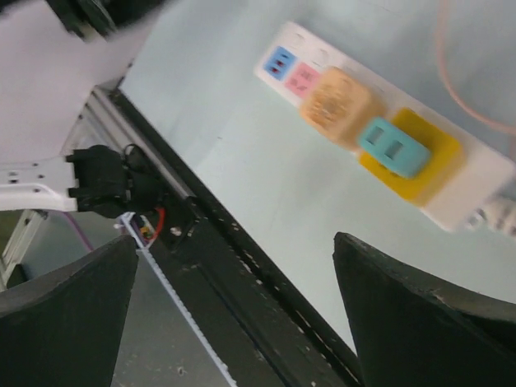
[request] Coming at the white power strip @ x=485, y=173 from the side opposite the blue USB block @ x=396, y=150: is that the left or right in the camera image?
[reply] right
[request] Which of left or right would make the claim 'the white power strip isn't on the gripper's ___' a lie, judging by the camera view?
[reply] right
